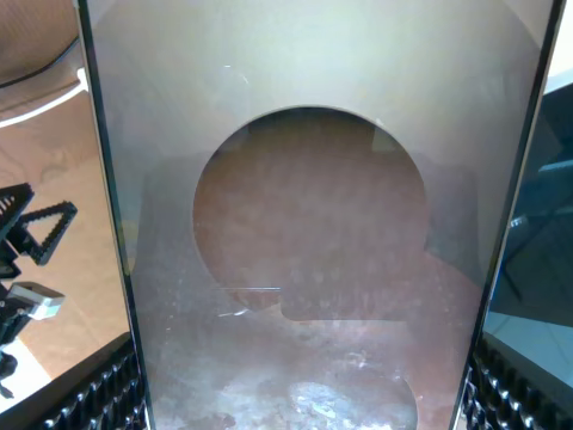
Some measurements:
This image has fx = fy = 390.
the surface at 141,301 vs the surface at 536,57 nearer: the surface at 536,57
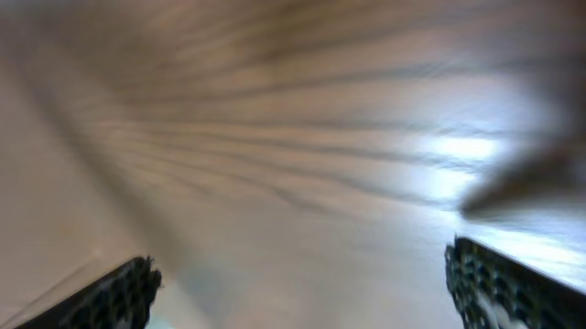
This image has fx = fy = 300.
the surface at 209,16 vs the surface at 495,292 nearer: the surface at 495,292
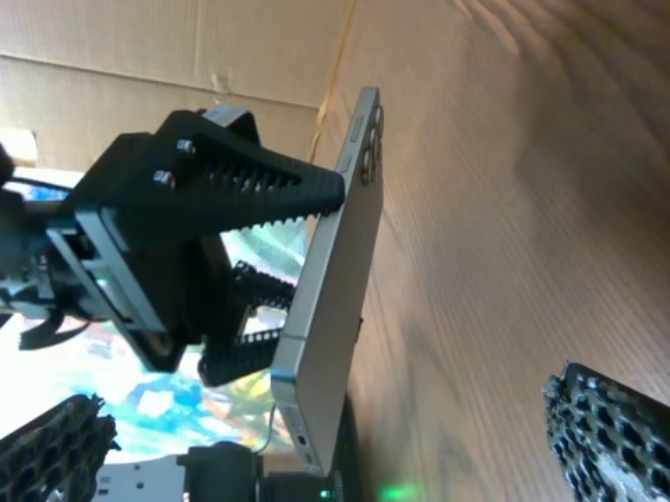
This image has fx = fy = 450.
the surface at 318,230 vs the surface at 244,368 nearer: the surface at 318,230
